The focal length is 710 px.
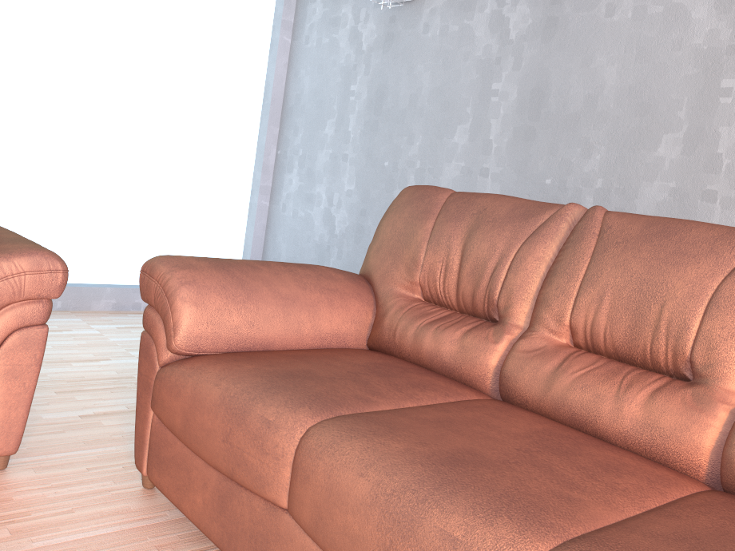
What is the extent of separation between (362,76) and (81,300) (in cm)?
203

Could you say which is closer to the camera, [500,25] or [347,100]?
[500,25]

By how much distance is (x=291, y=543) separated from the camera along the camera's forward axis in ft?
4.62

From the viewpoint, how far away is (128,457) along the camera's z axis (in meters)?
2.16

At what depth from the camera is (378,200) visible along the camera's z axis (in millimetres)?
3865

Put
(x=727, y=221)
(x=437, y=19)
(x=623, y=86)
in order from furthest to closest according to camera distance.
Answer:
(x=437, y=19), (x=623, y=86), (x=727, y=221)

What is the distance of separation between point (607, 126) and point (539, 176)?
0.36m

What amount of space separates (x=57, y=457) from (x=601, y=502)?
159 cm

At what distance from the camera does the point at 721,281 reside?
153 centimetres

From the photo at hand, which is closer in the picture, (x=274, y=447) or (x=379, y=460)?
(x=379, y=460)

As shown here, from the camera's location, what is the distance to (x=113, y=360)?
3148 mm

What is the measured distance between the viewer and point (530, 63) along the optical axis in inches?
124

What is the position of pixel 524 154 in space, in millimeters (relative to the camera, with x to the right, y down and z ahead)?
(696, -537, 3145)

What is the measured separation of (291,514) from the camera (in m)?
1.41

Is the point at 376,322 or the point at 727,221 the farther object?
the point at 727,221

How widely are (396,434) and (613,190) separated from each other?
1.83 m

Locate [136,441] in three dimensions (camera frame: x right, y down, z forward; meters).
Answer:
(-0.64, 0.46, 1.97)

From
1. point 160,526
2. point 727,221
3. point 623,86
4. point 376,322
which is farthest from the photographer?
point 623,86

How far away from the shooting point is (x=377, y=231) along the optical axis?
92.8 inches

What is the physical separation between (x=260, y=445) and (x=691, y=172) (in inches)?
76.1

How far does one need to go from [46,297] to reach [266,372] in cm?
70

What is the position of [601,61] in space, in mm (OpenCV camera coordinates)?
(949, -865, 2874)

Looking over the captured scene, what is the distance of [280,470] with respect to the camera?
1.44 metres
